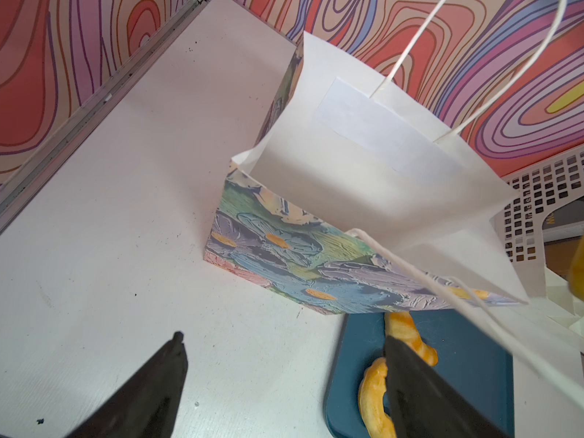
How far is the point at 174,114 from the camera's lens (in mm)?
390

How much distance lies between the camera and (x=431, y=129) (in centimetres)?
19.6

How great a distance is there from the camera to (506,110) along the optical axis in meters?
0.552

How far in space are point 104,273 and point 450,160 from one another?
15.26 inches

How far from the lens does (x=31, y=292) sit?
0.267 meters

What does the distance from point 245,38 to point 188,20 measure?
0.110m

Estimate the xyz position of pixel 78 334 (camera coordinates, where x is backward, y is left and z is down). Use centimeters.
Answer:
(-27.2, 24.5, 12.4)

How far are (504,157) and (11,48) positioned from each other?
920 mm

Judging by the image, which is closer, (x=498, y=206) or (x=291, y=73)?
(x=291, y=73)

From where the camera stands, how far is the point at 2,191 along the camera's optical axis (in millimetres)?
308

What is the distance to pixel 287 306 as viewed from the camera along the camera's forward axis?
1.227 ft

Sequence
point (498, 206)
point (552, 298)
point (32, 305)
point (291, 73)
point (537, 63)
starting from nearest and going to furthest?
point (291, 73), point (498, 206), point (32, 305), point (537, 63), point (552, 298)

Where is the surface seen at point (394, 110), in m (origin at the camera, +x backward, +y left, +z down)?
(-0.191, -0.078, -0.078)

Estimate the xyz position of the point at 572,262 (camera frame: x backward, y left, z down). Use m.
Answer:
(-0.509, -0.554, 0.081)

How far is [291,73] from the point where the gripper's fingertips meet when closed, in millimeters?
166

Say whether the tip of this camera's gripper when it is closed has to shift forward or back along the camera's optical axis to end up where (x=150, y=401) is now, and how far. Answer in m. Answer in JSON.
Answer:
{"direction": "back", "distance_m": 0.024}

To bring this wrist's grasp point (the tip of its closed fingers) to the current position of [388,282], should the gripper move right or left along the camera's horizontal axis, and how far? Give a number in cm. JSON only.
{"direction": "right", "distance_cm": 7.4}

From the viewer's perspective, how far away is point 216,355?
320mm

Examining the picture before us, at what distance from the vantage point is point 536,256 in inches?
20.91

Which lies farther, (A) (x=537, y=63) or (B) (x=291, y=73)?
(A) (x=537, y=63)

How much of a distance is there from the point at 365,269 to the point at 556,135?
0.685 m

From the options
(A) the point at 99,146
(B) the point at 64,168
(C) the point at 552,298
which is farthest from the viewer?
(C) the point at 552,298

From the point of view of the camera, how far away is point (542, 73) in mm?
485

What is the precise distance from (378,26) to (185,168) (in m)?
0.463

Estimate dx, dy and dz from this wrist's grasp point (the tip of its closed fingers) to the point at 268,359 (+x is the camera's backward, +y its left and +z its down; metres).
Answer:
(-0.247, 0.030, 0.133)

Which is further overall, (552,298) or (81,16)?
(552,298)

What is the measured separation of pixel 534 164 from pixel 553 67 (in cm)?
22.8
